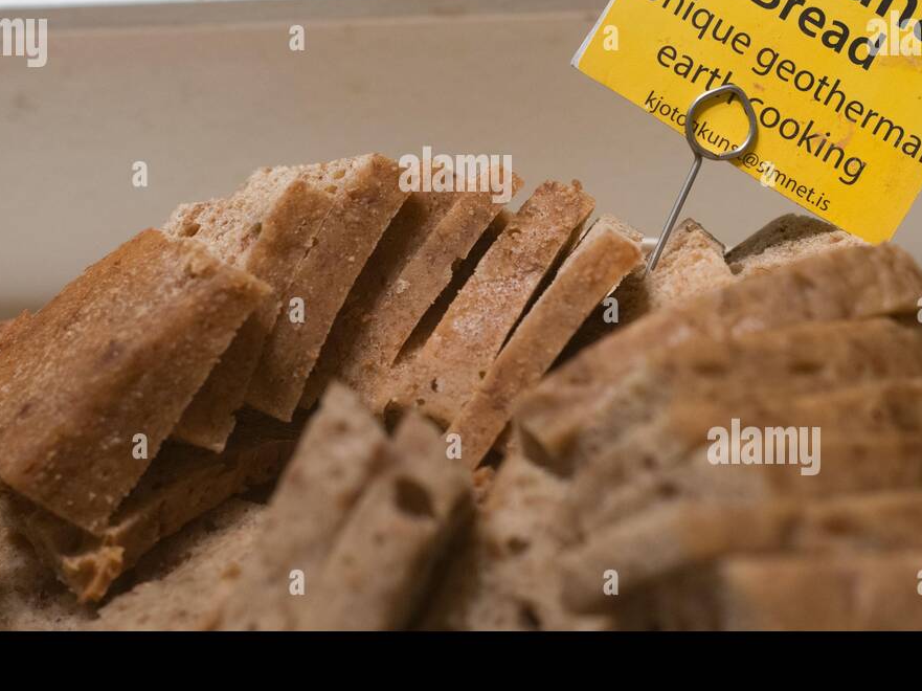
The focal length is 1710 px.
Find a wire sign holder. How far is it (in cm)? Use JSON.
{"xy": [704, 154], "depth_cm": 41.4}
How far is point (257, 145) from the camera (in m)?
0.526
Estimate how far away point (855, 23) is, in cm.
40.5
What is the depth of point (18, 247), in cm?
54.3
